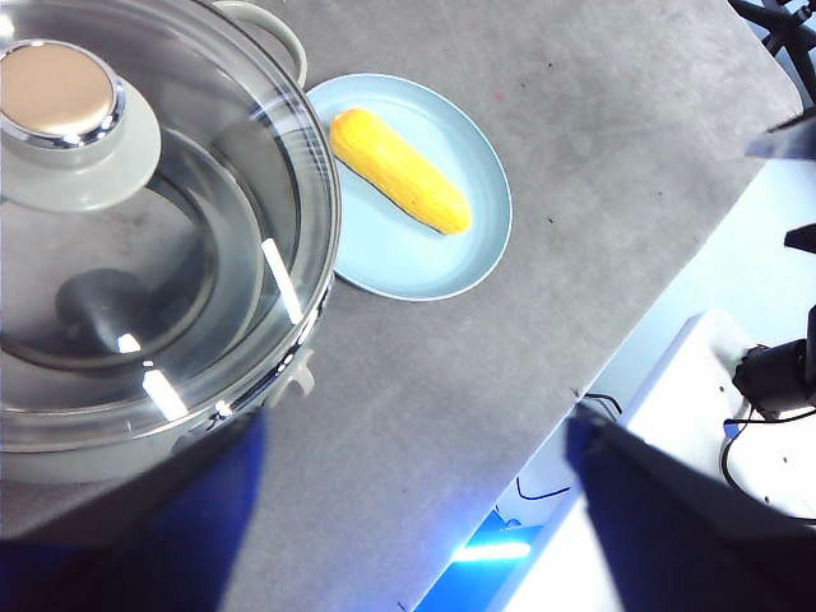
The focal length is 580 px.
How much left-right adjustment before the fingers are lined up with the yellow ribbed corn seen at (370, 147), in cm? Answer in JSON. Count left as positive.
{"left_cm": 3.6}
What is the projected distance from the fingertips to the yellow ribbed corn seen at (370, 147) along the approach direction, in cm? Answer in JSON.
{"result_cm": 34.6}
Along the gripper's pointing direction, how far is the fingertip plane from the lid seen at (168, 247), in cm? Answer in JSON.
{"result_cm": 22.0}
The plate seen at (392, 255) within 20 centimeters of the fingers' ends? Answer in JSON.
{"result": false}
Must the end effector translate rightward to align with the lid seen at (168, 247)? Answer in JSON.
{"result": false}
